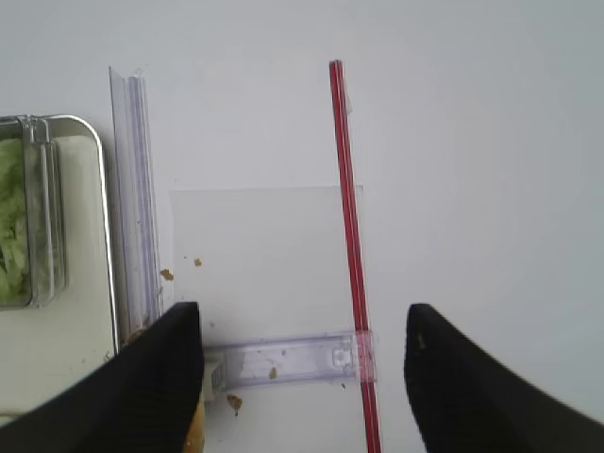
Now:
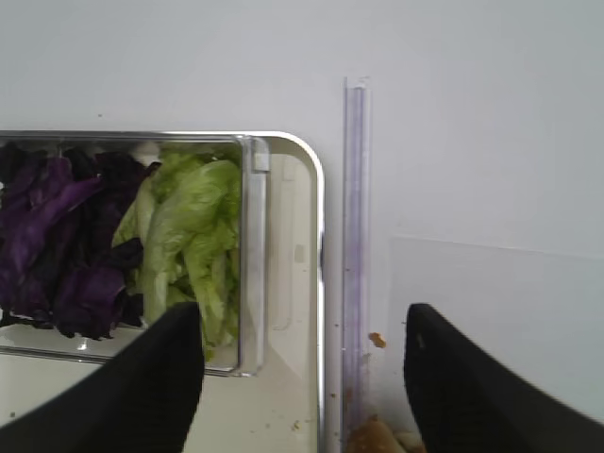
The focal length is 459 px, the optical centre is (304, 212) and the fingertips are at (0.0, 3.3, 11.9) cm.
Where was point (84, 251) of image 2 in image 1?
out of view
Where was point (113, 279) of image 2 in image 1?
out of view
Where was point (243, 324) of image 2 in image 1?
[35, 269]
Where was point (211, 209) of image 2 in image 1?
[4, 177]
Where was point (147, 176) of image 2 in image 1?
out of view
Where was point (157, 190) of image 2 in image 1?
out of view
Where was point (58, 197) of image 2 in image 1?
out of view
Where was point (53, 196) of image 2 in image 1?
out of view
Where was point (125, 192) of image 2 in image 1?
out of view
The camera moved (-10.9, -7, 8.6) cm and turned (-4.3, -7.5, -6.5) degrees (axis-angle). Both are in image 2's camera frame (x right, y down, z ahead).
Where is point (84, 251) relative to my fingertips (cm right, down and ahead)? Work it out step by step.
Match in image 1: out of view, so can't triangulate
Estimated depth ≈ 30.6 cm
Right of the camera ≈ -14.5 cm
Down from the camera ≈ 2.6 cm
From the fingertips = (right, down, depth) − fingertips = (-14.5, 2.6, 30.6) − (0.0, 3.3, 11.9) = (-14.5, -0.7, 18.7) cm
If I closed now, would that point be between the fingertips? no
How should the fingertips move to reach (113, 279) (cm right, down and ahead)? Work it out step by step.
Match in image 1: out of view, so can't triangulate
Estimated depth ≈ 29.1 cm
Right of the camera = (x − centre x) × depth ÷ focal length = (113 − 304) × 29.1 ÷ 459 = -12.1 cm
Down from the camera = (y − centre y) × depth ÷ focal length = (279 − 212) × 29.1 ÷ 459 = 4.2 cm
From the fingertips = (right, down, depth) − fingertips = (-12.1, 4.2, 29.1) − (0.0, 3.3, 11.9) = (-12.1, 0.9, 17.2) cm
If I closed now, would that point be between the fingertips? no
